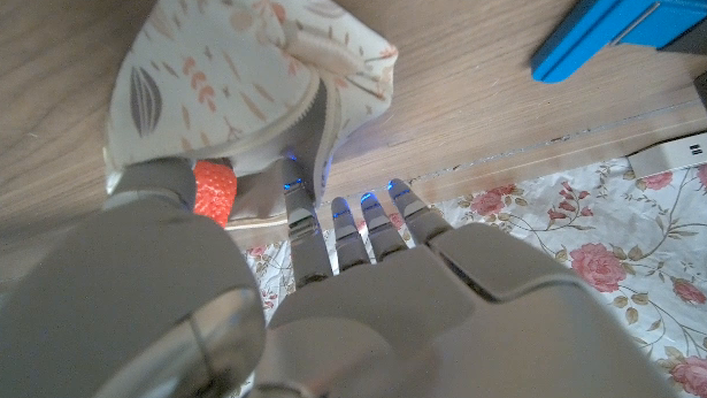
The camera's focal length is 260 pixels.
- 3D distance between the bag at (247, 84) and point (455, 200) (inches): 21.9
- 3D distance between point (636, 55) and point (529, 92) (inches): 2.4
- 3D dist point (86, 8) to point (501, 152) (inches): 13.7
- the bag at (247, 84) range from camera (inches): 3.2
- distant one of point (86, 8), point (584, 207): point (584, 207)
